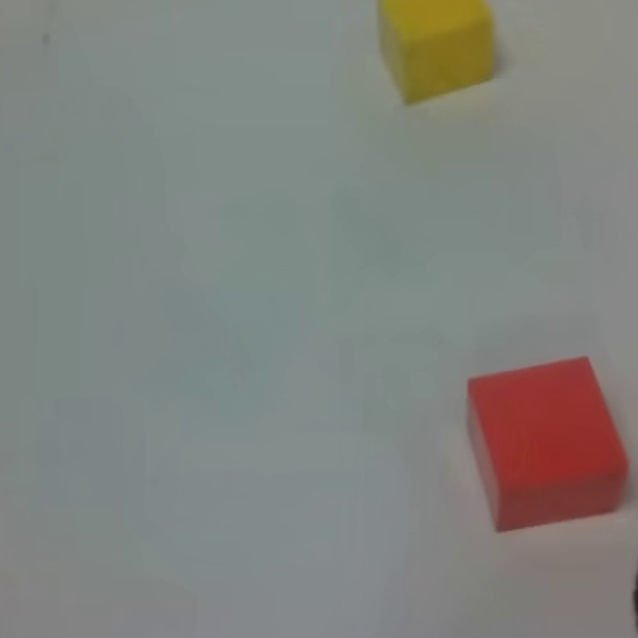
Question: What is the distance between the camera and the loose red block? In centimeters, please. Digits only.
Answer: 30.8

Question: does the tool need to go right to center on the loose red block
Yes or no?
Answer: yes

